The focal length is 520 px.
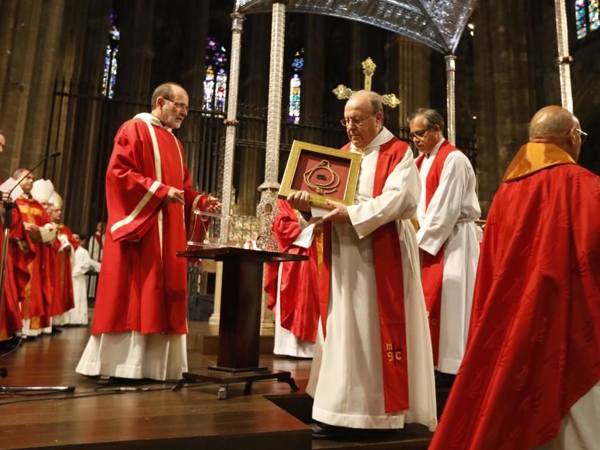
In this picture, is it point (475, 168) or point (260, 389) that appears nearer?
point (260, 389)

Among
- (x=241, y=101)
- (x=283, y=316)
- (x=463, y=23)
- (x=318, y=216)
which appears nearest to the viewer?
(x=318, y=216)

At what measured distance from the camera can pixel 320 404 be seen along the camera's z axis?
2.49 m

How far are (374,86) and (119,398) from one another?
18.6 meters

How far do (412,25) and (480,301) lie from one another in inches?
191

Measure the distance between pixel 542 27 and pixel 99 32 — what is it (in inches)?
525

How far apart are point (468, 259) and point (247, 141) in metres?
4.41

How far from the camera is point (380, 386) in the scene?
8.16ft

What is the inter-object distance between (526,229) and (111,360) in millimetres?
2453

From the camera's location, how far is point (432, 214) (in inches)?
143

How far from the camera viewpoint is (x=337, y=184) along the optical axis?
2.68 metres

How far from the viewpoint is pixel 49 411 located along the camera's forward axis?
2.40 metres

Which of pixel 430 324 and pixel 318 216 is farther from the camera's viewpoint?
pixel 430 324

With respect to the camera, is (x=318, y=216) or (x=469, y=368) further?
(x=318, y=216)

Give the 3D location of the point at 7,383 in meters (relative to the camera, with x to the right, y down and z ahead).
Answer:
(-1.75, 0.95, 3.09)

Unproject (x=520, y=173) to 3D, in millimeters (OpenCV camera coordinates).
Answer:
(938, -218, 2256)

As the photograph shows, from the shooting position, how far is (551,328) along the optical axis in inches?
77.4

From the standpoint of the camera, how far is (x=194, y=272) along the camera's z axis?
9973mm

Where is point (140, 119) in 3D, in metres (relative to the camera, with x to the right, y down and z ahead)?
(-1.08, -0.71, 3.51)

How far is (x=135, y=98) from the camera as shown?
53.4 ft

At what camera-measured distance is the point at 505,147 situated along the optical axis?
9.28 meters

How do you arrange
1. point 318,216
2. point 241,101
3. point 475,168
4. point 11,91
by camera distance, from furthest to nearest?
point 241,101
point 475,168
point 11,91
point 318,216

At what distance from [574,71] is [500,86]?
6351 millimetres
